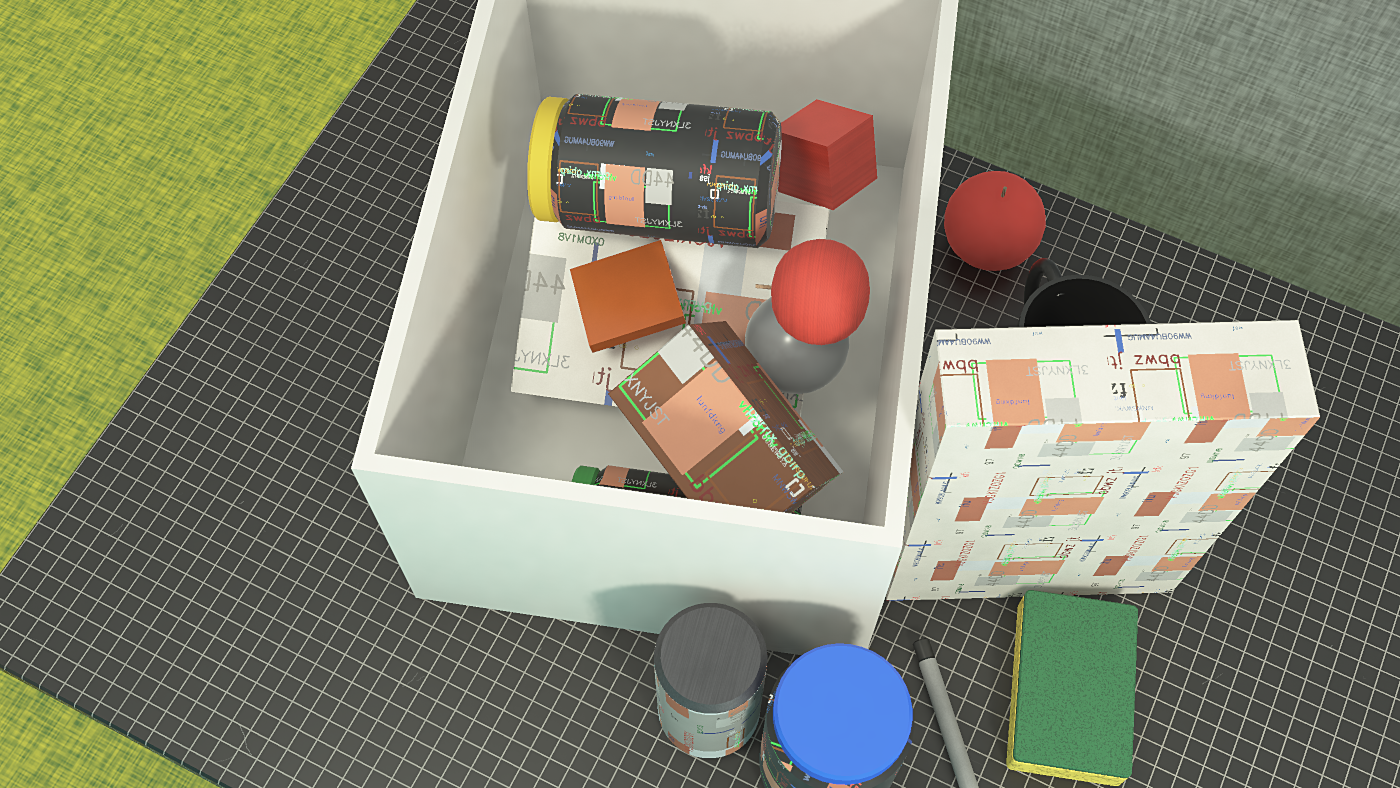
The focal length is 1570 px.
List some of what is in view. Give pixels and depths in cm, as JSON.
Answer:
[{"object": "can", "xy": [709, 679], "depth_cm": 90.2}, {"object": "box", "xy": [1092, 453], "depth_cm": 83.6}]

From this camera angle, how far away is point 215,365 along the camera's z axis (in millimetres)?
1126

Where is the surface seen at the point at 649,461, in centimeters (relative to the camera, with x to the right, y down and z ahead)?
(-3.5, 4.7, 109.1)

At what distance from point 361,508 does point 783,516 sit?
36.5 centimetres

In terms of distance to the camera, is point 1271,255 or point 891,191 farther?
point 1271,255

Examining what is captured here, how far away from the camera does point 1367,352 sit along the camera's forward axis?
3.718ft

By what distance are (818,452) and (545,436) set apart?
0.23 metres

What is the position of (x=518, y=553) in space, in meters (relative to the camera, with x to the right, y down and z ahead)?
(-0.108, 0.095, 0.937)

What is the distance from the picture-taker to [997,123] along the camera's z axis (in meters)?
1.52

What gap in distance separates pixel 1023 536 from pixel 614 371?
289mm

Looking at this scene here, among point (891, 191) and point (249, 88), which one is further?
point (249, 88)

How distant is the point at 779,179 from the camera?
105.4cm

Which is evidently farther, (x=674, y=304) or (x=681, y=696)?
(x=674, y=304)

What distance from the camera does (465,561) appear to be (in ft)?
3.17

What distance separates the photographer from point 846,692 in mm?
885

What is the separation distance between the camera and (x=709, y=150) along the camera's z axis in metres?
0.95

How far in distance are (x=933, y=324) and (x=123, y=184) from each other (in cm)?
126.8

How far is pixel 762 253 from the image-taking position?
1040 mm
